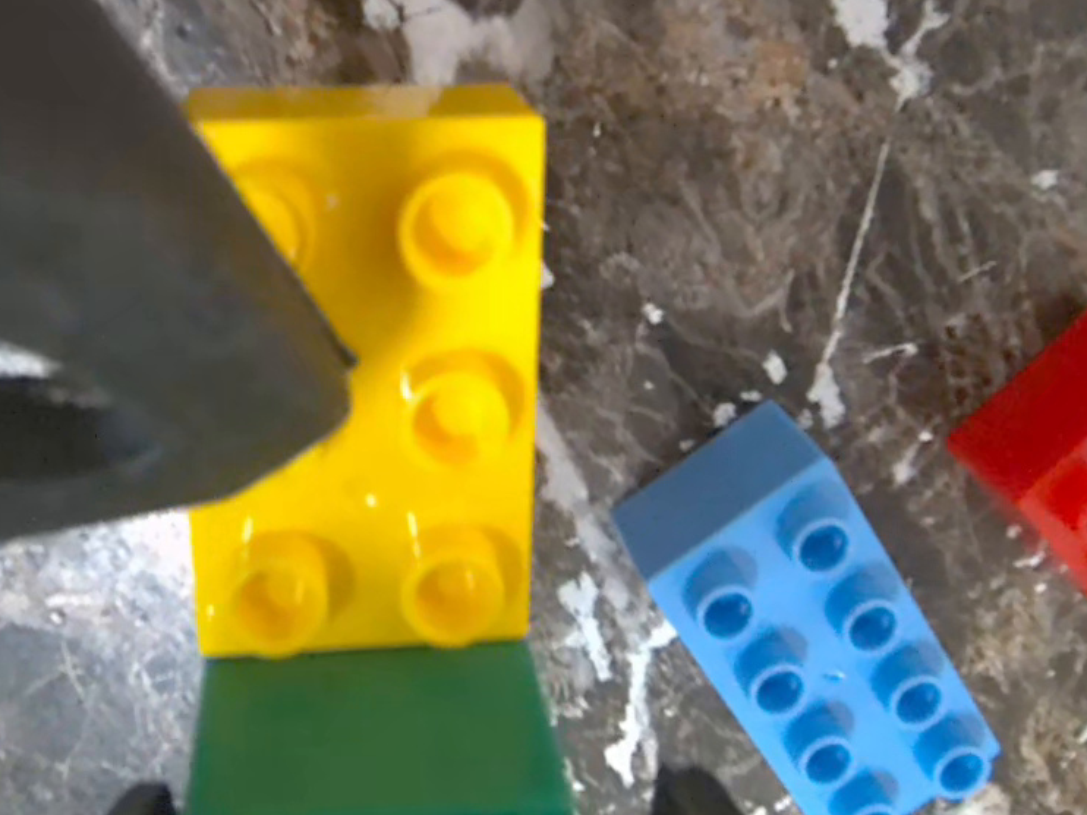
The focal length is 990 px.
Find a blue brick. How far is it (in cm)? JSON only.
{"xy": [769, 572], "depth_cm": 14.5}
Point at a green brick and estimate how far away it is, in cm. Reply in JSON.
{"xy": [380, 784], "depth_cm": 8.2}
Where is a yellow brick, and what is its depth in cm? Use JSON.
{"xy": [388, 181], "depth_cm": 8.1}
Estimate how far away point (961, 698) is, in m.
0.157
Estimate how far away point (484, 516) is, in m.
0.091
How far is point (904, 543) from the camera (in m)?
0.170
